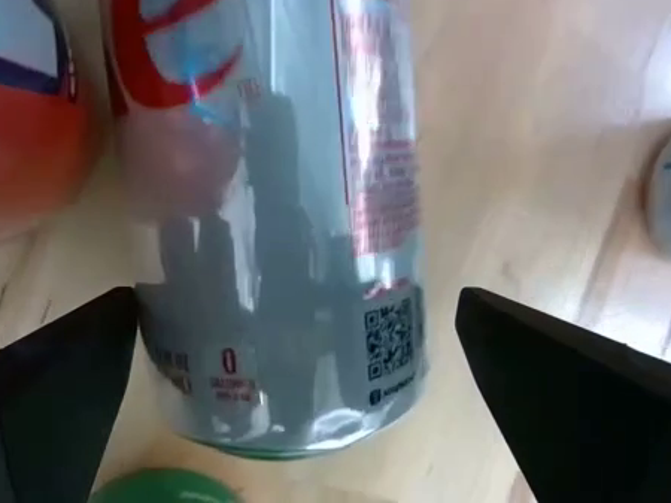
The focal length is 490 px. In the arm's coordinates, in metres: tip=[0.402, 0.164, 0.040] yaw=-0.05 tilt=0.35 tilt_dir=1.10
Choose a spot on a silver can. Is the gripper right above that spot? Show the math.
Silver can: pixel (282, 221)
Spot straight below the gripper: (311, 313)
Gap right in the image: about -0.011 m
Gap up in the image: about 0.021 m
Image right, in the arm's axes = (cos(yaw), sin(yaw)) = (cos(-0.05), sin(-0.05)) = (0.999, -0.050)
Image up, in the arm's axes = (-sin(yaw), cos(yaw)) = (0.050, 0.999)
Move = gap right * image right + gap up * image up = -0.011 * (0.999, -0.050) + 0.021 * (0.050, 0.999) = (-0.010, 0.022) m
Goal = tip + move = (0.402, 0.164) + (-0.010, 0.022) = (0.392, 0.186) m
Distance to move = sqrt((-0.010)^2 + 0.022^2) = 0.024 m
Lined up (within 0.02 m)? 0.024 >= 0.02, so no
